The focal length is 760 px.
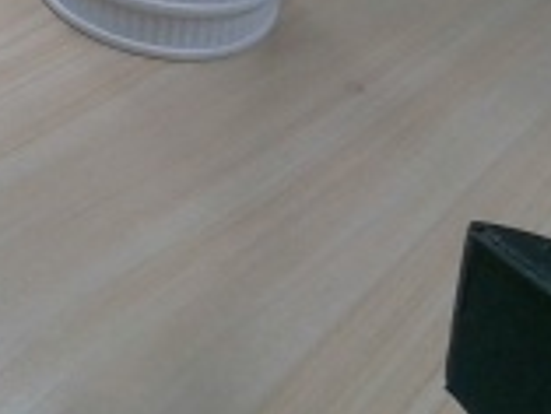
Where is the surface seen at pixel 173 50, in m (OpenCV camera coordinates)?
(-0.029, -0.044, 0.215)

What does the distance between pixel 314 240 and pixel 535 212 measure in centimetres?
6.6

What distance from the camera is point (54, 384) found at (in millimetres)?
142

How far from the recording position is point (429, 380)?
172mm

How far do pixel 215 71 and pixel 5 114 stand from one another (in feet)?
0.211

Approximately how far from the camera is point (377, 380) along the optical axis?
0.168 metres

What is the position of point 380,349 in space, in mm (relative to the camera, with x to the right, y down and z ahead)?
(22, 31, 174)

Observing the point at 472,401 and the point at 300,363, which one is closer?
the point at 472,401

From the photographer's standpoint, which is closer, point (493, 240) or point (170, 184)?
point (493, 240)

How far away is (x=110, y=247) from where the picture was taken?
0.168 m

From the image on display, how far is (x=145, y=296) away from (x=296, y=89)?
0.090m

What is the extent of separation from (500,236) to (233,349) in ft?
0.259

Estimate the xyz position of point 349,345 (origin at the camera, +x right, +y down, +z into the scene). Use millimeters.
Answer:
(15, 30, 171)

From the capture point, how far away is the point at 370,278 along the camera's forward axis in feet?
0.611

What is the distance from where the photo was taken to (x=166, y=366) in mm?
153

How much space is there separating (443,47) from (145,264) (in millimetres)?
142

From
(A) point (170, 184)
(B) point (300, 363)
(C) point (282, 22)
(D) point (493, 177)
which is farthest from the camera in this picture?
(C) point (282, 22)

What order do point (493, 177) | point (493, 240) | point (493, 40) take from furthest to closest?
1. point (493, 40)
2. point (493, 177)
3. point (493, 240)

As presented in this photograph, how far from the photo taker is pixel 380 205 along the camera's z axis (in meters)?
0.205

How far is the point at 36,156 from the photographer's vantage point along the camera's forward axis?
0.588 feet

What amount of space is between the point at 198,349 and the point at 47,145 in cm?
6.5

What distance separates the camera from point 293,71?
233 millimetres

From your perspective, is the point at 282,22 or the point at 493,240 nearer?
the point at 493,240
